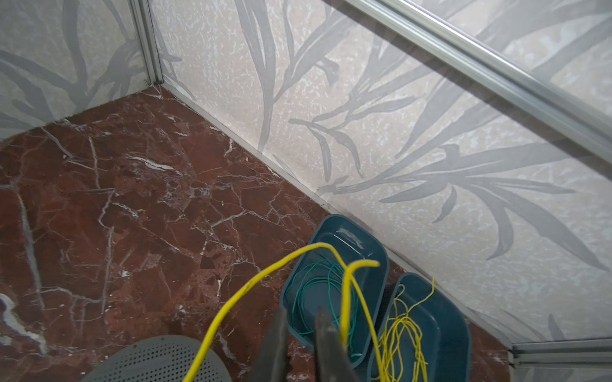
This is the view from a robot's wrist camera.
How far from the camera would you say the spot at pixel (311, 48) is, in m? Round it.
Around 0.39 metres.
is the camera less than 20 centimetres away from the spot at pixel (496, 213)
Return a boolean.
False
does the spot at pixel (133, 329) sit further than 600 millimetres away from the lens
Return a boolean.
False
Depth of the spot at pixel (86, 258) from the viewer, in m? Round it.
Depth: 0.36 metres.
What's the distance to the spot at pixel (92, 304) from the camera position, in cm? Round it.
It's roughly 33 centimetres from the lens.
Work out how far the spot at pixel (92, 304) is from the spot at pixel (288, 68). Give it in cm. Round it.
Looks like 51 centimetres.
